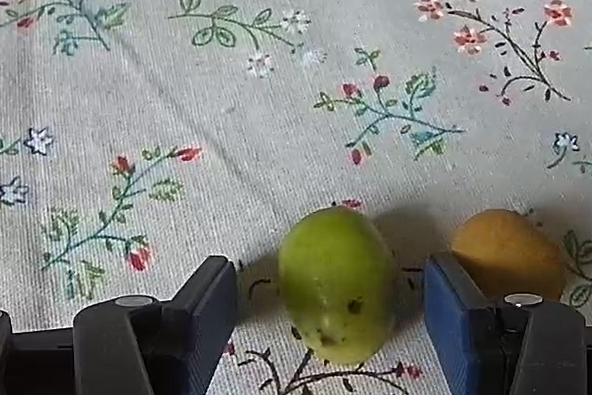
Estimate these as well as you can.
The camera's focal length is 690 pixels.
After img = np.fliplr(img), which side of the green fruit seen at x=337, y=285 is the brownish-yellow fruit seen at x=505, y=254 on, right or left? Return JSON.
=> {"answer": "left"}
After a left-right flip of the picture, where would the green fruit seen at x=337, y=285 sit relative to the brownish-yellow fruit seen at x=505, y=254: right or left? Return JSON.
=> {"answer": "right"}
